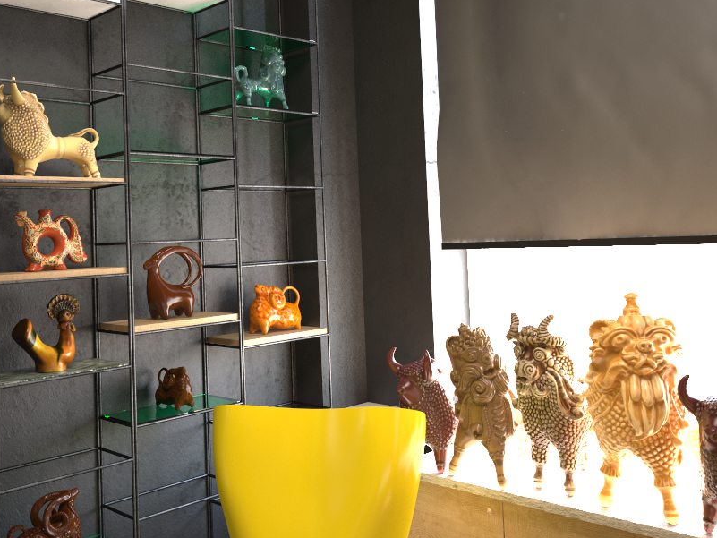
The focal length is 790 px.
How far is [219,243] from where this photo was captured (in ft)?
11.7

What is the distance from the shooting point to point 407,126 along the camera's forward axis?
3.68 metres

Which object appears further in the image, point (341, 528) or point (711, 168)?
point (711, 168)

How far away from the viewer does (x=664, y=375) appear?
225cm

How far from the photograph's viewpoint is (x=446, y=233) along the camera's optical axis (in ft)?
11.7

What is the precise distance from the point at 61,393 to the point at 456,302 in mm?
1773

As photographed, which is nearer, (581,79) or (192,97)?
(581,79)

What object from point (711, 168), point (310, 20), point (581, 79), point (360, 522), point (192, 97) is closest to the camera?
point (360, 522)

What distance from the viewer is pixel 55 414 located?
3032mm

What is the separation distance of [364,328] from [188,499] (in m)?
1.13

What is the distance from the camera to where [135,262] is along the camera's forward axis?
3255 mm

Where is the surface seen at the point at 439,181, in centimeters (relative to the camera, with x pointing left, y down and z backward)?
(-37, -40, -356)

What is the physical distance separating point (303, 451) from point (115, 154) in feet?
4.53

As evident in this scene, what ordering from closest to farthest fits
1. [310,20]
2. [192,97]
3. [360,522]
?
[360,522], [192,97], [310,20]

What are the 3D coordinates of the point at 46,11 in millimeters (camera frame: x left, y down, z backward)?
(1194, -982, -2949)

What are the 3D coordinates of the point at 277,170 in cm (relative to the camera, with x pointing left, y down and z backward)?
(39, -47, -379)

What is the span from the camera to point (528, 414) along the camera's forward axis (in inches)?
103

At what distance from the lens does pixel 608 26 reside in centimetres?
294

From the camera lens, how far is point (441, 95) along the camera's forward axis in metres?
3.54

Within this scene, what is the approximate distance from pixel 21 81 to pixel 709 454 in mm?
2399

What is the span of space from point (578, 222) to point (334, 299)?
4.12 feet

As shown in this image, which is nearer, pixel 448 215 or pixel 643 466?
pixel 643 466

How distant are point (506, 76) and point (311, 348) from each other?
1.55 metres
